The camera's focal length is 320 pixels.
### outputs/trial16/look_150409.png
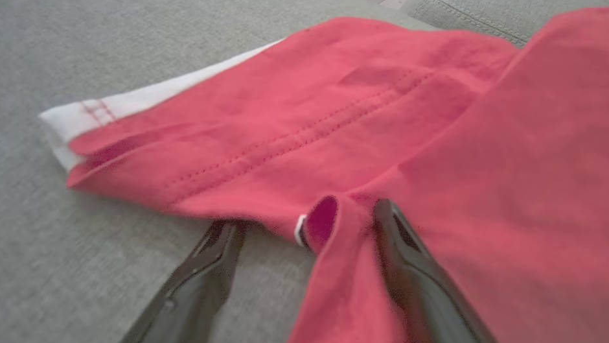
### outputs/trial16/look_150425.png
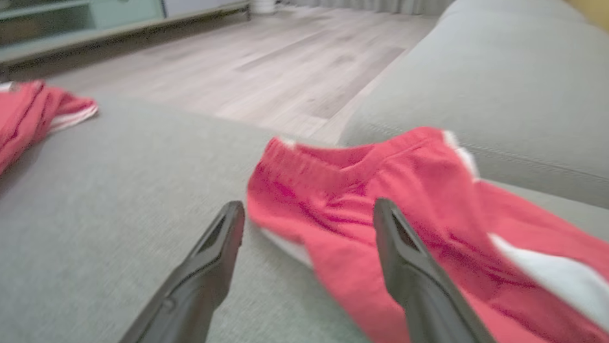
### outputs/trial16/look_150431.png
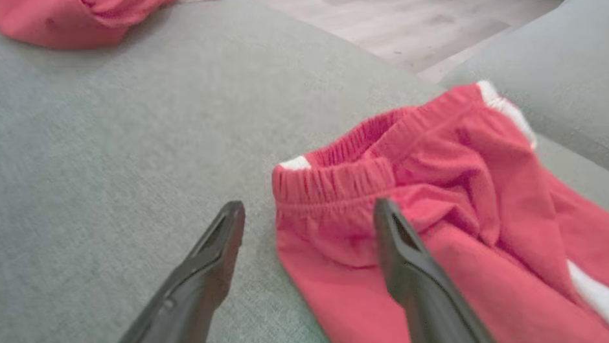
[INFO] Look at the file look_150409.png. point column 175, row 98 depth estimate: 11.7 cm
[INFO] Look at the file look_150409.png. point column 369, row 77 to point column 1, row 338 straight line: 13.6 cm
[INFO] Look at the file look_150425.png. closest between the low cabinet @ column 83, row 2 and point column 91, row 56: the low cabinet @ column 83, row 2
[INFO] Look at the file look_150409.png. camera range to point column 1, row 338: 7.1 cm
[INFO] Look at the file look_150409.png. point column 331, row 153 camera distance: 11.0 cm
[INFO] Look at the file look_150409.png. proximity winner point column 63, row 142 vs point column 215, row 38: point column 63, row 142
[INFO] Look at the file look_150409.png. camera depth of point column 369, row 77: 12.6 cm
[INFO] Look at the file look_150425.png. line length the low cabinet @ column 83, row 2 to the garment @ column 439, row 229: 215.0 cm
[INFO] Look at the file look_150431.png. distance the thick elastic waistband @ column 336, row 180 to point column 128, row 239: 10.2 cm
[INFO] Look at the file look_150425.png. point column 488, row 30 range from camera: 82.5 cm
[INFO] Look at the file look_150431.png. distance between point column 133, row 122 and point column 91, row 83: 6.3 cm
